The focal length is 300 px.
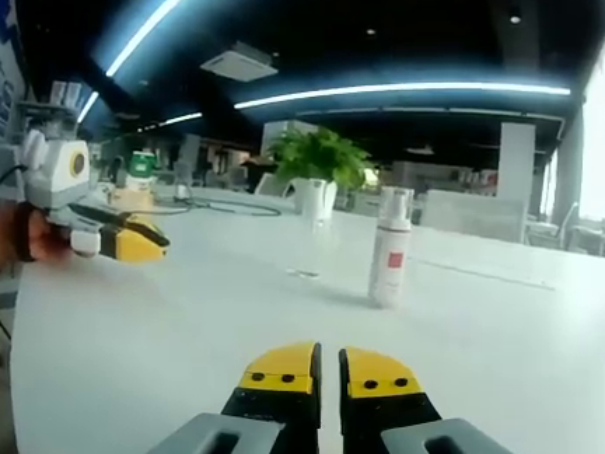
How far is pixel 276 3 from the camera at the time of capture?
7.765 ft

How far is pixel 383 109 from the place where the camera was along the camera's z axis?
4.55 metres

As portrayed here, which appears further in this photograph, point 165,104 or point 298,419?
point 165,104

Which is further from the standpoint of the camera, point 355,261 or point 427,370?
point 355,261

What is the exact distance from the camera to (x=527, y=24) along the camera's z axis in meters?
1.67

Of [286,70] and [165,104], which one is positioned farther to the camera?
[165,104]

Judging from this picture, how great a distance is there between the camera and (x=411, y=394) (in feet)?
0.24

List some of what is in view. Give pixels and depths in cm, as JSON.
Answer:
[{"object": "pump bottle", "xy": [388, 250], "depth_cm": 27.7}, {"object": "potted plant", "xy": [322, 163], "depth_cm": 92.7}, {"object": "white table", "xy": [549, 363], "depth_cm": 15.5}]

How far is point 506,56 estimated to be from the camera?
2315 millimetres

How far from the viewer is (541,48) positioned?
1.92m

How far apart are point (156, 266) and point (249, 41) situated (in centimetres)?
369.8

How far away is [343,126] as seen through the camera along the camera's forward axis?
202.28 inches

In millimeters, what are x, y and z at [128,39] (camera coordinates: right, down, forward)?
(-2498, -2447, 2953)

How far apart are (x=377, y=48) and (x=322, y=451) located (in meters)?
3.66

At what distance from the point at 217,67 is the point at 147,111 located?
7.260 feet

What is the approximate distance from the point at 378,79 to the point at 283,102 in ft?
5.86

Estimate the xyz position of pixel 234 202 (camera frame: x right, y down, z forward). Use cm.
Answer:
(-27.9, -9.7, 119.5)

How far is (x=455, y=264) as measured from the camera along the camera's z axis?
0.50 metres
